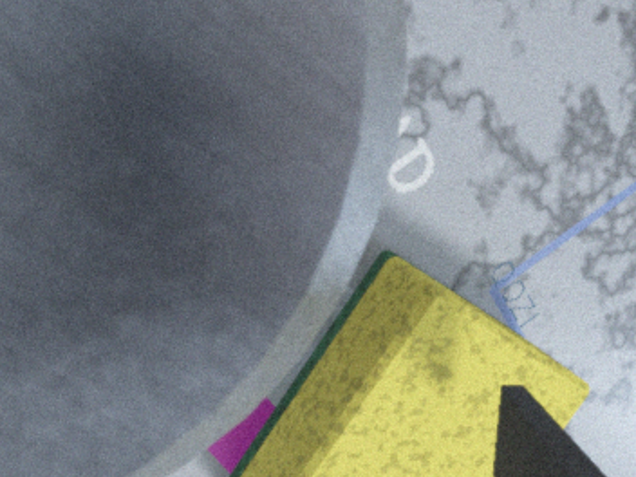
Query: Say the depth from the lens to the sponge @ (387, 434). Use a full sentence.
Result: Along the camera's viewing axis, the sponge @ (387, 434) is 14.2 cm out.
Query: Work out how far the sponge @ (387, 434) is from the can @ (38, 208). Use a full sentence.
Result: The Euclidean distance from the sponge @ (387, 434) to the can @ (38, 208) measures 12.7 cm.
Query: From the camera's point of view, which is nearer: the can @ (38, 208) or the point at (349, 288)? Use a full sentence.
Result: Of the two, the can @ (38, 208) and the point at (349, 288), the one nearest the camera is the can @ (38, 208).
